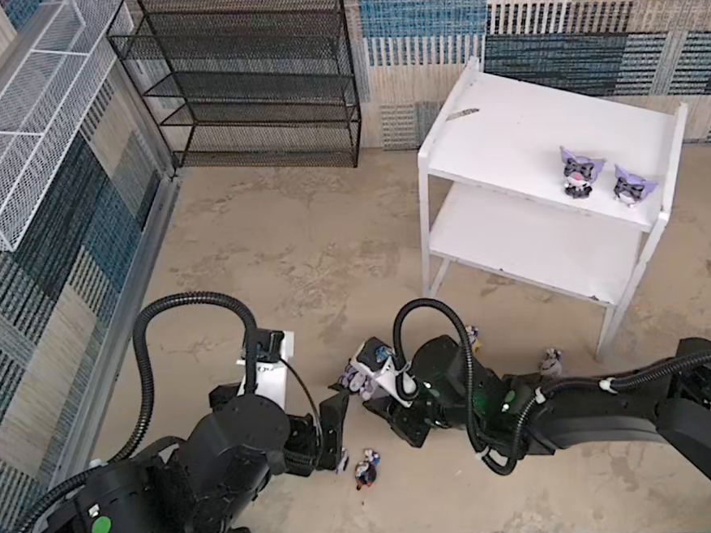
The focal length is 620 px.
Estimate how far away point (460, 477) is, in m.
0.844
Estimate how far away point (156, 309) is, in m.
0.478
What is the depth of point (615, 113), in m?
0.814
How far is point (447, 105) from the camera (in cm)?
78.7
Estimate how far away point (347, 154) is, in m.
1.076
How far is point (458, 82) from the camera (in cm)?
82.4
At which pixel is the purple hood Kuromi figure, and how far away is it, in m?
(628, 189), 0.680 m
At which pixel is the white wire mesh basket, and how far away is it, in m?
(48, 100), 0.823 m
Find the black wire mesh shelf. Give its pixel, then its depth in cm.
(236, 85), 114.0 cm
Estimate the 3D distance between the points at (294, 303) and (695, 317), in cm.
66.0
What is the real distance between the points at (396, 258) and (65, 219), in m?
0.517
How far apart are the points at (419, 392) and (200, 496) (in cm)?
33.2
